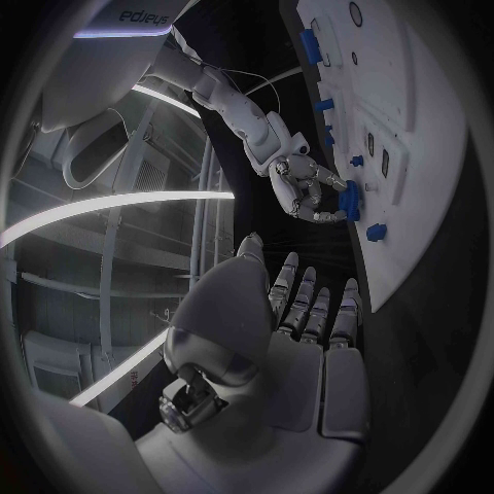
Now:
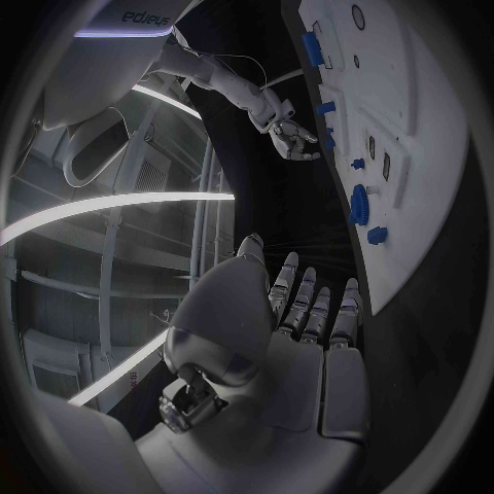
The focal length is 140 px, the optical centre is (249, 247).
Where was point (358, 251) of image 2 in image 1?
[358, 250]
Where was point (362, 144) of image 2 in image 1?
[361, 141]
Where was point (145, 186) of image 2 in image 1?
[144, 186]
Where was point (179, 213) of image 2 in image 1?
[179, 212]
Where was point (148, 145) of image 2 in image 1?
[147, 145]
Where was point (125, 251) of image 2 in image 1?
[124, 251]
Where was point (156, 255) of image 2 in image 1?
[156, 255]
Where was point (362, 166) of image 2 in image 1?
[361, 163]
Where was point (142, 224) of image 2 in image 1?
[142, 224]
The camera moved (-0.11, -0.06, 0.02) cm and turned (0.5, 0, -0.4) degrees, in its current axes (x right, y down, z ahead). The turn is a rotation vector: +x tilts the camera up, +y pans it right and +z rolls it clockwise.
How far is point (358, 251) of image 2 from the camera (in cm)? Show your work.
Match in image 1: (358, 250)
Lens distortion: too large to triangulate
Depth ≈ 27.9 cm
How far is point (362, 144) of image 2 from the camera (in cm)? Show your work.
Match in image 1: (361, 141)
Lens distortion: too large to triangulate
Depth ≈ 13.3 cm
